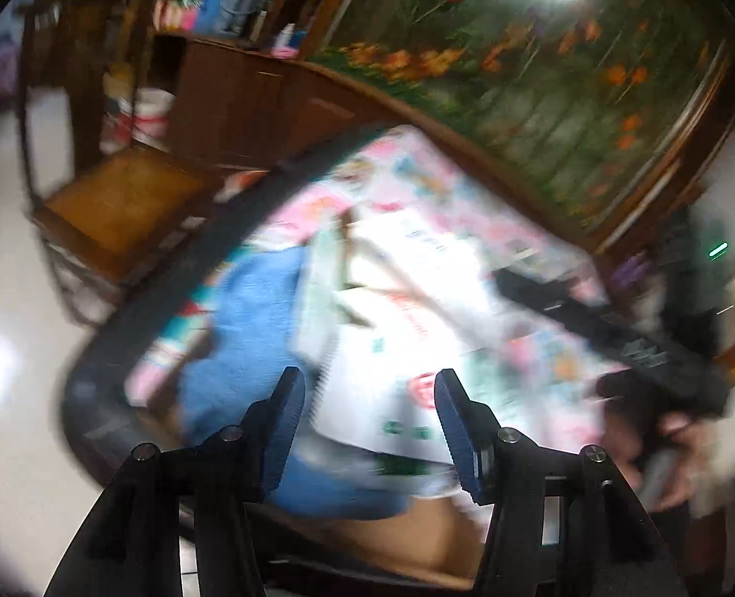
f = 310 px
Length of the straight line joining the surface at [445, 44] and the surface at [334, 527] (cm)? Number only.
159.9
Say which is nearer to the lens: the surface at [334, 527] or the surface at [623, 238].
surface at [334, 527]
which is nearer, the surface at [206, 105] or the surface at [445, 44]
surface at [445, 44]
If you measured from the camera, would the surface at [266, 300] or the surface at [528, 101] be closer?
surface at [266, 300]
